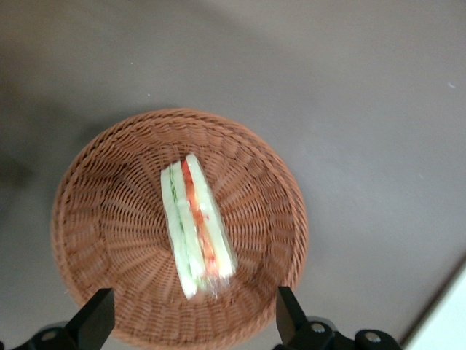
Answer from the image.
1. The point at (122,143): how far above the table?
4.1 cm.
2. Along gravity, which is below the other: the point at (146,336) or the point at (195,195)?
The point at (146,336).
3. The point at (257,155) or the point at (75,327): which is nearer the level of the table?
The point at (257,155).
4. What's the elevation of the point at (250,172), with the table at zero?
1.6 cm.
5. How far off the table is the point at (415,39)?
0.0 cm.
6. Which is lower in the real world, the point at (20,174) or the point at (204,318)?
The point at (20,174).
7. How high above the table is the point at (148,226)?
1.6 cm.
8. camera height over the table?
36.4 cm.
